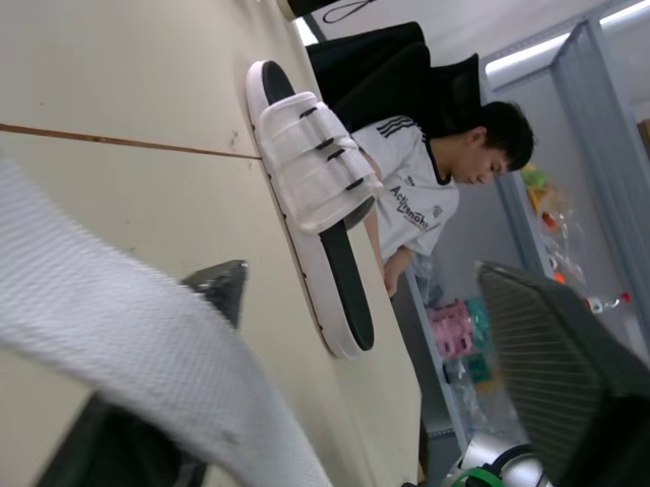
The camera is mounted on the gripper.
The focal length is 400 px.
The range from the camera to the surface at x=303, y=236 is 31.8 cm.
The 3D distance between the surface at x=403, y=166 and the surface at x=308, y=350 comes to 88.5 cm.
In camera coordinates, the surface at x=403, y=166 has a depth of 109.3 cm.
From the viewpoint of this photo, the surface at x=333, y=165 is 31.2 cm away.
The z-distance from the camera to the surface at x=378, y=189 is 32.2 cm.
